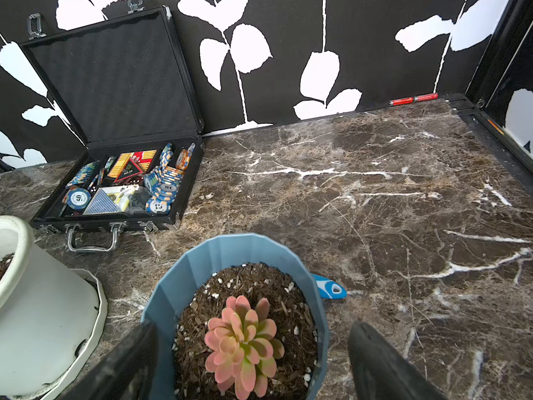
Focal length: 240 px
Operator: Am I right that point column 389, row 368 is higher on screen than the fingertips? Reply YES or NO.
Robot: NO
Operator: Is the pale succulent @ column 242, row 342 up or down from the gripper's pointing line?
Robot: down
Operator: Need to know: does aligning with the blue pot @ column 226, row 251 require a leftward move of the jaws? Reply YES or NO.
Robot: YES
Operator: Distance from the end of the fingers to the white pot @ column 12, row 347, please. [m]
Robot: 0.274 meters
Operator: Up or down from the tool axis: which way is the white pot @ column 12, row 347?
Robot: down
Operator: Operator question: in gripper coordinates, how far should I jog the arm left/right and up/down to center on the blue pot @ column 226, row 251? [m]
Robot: left 0.024 meters, down 0.054 meters
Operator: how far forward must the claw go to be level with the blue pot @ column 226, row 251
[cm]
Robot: 11.5 centimeters
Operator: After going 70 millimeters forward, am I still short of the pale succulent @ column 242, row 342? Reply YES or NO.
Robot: NO
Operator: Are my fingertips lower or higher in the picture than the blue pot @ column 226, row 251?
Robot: lower
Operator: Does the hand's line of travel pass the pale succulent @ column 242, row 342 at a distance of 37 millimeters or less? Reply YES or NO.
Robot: NO
